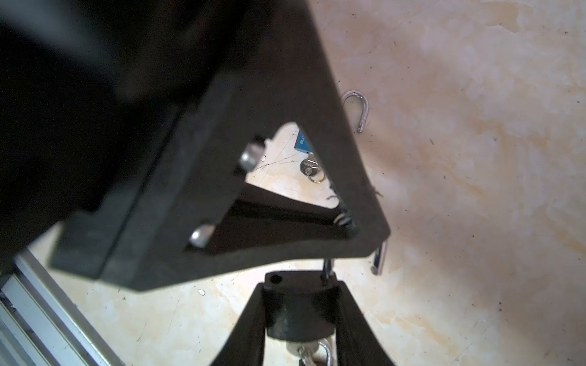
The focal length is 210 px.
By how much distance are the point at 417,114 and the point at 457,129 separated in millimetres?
39

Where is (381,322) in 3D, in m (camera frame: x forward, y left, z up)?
(0.193, -0.079, -0.127)

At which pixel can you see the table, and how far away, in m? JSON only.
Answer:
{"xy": [475, 190], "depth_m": 0.194}

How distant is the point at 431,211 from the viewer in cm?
19.6

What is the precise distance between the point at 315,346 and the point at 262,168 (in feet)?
0.510

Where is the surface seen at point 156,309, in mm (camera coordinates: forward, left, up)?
(213, 147, -127)

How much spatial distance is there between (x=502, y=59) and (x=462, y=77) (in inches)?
1.63

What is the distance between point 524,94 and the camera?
0.198 meters

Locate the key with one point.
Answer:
(304, 350)

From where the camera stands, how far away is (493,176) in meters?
0.194

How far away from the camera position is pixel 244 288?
206 mm

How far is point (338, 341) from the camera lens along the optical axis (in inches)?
2.68

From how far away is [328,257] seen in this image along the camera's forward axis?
0.075m

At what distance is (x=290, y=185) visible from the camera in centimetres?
21.0

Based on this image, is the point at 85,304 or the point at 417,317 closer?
the point at 417,317

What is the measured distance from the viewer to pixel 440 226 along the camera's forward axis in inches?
7.66

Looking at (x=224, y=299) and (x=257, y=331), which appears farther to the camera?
(x=224, y=299)

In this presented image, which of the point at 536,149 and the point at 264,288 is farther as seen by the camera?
the point at 536,149

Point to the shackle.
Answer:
(378, 258)

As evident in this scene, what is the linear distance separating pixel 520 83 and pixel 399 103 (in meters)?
0.115
